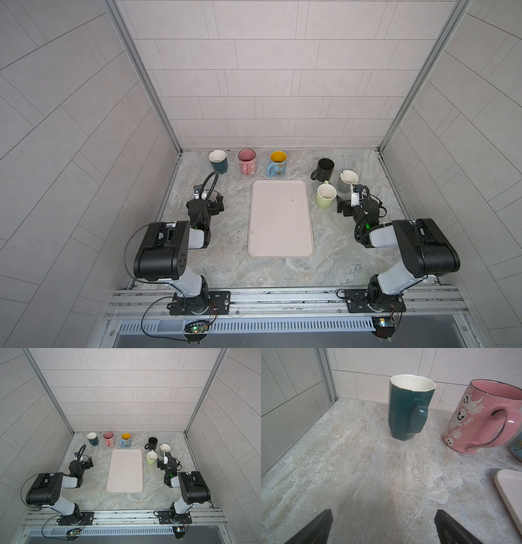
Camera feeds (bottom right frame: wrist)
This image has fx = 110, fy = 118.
the dark green mug seen at (408, 407) range from camera = 20.1 centimetres
range to the pink mug seen at (477, 415) = 20.6 centimetres
point (295, 420) or point (320, 484) farther away = Point (295, 420)
lens-to-point (470, 494) distance = 19.6 centimetres
estimated depth of point (318, 475) = 18.6 centimetres
